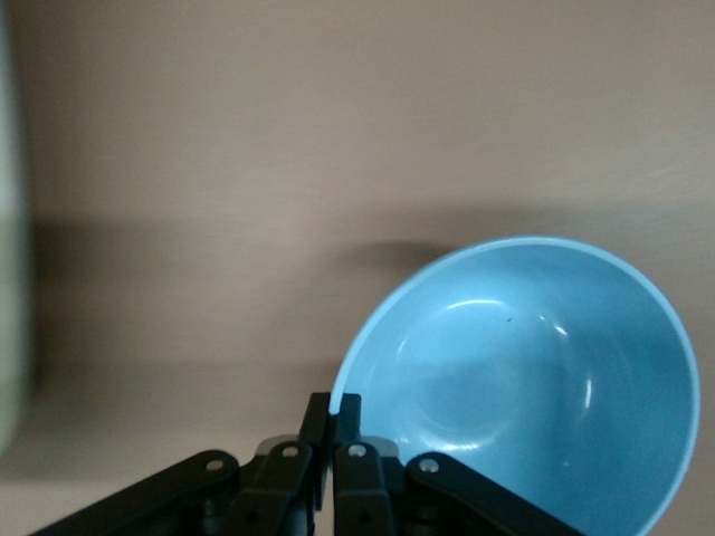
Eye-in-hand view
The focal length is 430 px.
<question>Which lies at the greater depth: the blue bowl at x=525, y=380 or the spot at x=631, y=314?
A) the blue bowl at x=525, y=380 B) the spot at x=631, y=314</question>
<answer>A</answer>
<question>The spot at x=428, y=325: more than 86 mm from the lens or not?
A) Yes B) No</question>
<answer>A</answer>
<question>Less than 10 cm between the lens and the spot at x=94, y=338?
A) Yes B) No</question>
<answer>B</answer>
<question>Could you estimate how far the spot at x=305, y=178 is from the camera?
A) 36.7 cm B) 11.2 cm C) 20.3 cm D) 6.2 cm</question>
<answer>C</answer>
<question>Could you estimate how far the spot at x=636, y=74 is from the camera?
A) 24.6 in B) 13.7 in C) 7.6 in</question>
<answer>C</answer>
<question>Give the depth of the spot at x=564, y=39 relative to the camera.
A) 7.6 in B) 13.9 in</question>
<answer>A</answer>
